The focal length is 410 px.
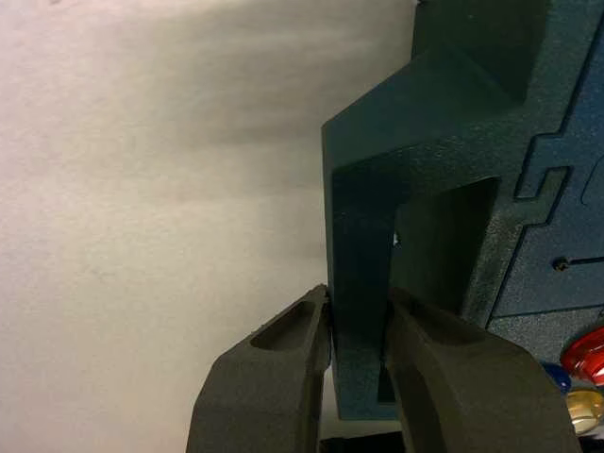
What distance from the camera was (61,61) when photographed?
0.155 m

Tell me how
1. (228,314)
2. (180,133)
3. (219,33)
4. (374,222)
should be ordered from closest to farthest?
(374,222) → (219,33) → (180,133) → (228,314)

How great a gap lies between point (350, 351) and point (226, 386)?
58 millimetres

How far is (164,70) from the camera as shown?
0.522 feet

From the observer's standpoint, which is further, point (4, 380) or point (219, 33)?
point (4, 380)

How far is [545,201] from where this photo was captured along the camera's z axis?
0.312ft

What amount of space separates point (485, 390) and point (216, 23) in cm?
14.4

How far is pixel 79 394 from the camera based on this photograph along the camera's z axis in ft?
0.998

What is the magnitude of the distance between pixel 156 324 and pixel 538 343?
0.212 meters

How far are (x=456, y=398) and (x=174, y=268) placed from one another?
0.185 metres

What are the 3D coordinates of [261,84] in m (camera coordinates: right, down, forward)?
(-0.016, -0.057, 0.165)

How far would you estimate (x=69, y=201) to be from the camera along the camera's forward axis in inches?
7.68

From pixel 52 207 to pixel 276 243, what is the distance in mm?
107

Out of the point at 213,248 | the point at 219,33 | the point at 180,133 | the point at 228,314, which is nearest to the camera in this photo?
the point at 219,33

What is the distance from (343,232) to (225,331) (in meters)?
0.195

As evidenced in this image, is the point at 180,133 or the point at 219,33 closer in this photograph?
the point at 219,33

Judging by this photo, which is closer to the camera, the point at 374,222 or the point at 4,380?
the point at 374,222

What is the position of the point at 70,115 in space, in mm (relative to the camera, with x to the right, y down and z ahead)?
(-93, -45, 168)

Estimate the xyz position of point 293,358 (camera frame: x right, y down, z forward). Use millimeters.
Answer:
(-2, 27, 84)

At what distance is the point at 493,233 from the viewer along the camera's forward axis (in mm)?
100

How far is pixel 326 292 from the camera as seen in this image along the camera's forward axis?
0.128 metres

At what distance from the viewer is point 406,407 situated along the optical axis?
110mm

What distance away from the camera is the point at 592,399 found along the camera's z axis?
0.505 feet
